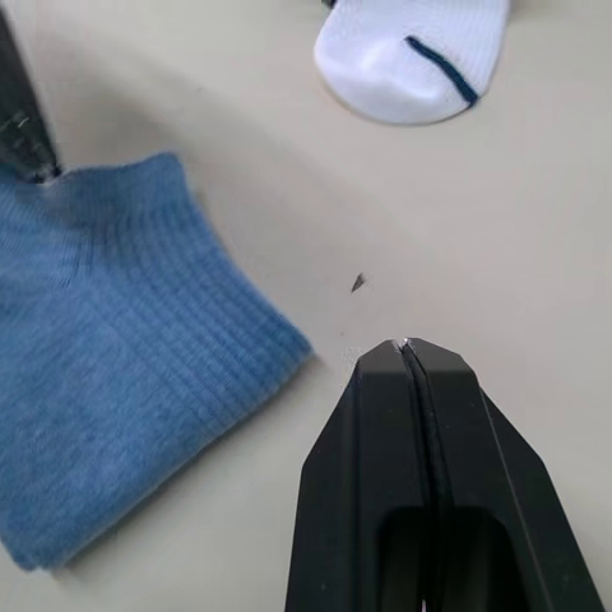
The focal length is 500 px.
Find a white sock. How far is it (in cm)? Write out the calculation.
Position in the image: (403, 60)
Edges: (316, 61), (495, 61)
Span in pixels = 495 − 316 = 179 px
True span ≈ 7.8 cm
Depth = focal length × true span ÷ span in pixels = 500 × 7.8 ÷ 179 = 21.8 cm
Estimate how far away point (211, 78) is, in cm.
21.2
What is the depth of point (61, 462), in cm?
11.6
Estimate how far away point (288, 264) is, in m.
0.157
